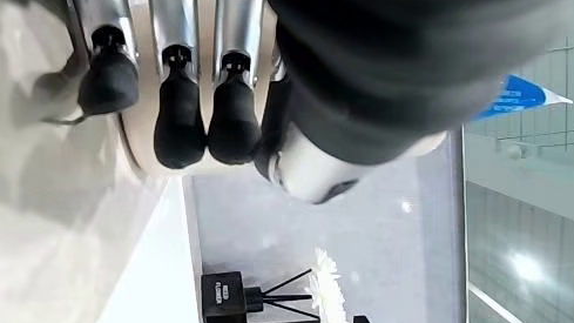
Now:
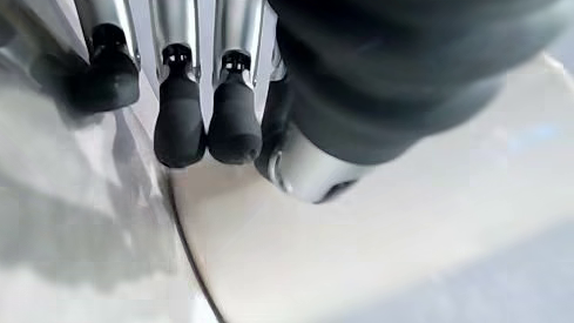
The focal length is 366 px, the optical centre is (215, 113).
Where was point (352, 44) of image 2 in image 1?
on the gripper
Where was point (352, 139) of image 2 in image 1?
on the gripper
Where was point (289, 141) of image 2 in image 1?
on the gripper
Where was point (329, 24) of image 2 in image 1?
on the gripper
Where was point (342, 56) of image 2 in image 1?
on the gripper
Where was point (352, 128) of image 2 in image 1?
on the gripper
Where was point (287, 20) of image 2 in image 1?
on the gripper
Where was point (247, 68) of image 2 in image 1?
on the gripper
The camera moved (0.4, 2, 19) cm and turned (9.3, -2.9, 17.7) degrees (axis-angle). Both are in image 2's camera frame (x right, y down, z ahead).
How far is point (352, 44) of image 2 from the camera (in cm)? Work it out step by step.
Same point in image 1: it moves with the camera, so can't triangulate
Estimated depth: about 6.2 cm
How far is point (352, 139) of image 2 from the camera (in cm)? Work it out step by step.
Same point in image 1: it moves with the camera, so can't triangulate
Estimated depth: about 7.9 cm
